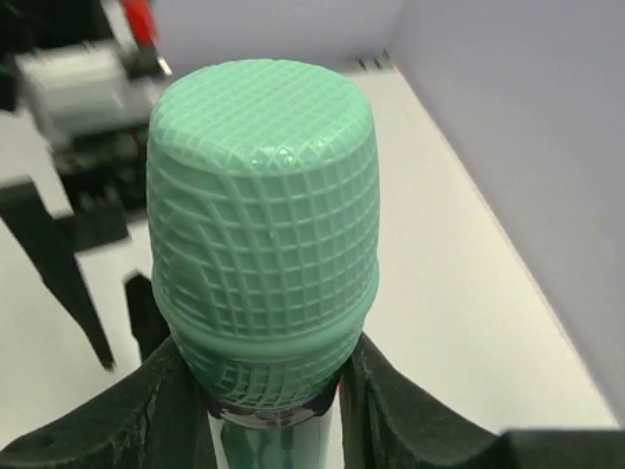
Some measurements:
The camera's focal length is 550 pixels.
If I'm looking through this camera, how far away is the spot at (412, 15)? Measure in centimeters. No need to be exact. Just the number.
92

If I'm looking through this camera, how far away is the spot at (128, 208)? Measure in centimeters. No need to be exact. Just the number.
33

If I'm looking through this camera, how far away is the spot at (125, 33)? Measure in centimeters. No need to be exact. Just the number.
28

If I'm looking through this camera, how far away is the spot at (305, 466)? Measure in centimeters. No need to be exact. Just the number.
14

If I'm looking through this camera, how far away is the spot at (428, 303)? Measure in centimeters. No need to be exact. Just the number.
71

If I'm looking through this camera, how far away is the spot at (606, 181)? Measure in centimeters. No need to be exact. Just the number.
65

